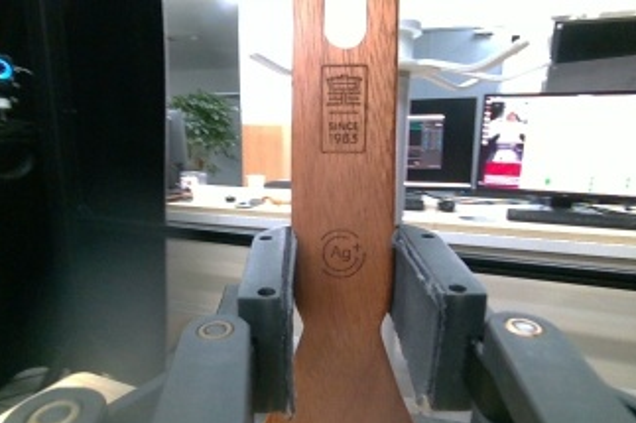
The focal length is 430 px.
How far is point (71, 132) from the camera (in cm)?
139.2
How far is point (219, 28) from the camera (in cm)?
472.3
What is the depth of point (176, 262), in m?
1.772
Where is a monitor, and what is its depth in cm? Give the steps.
Position in the image: (579, 146)
Endpoints: (584, 93), (587, 201)
Size in the image = sqrt((587 - 584)^2 + (201 - 93)^2) = 108 px
Actual size ≈ 37.8 cm
Distance from the camera = focal length * actual size / size in the image = 430 * 37.8 / 108 = 150.5 cm
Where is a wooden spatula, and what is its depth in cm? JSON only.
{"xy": [349, 168], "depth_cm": 9.8}
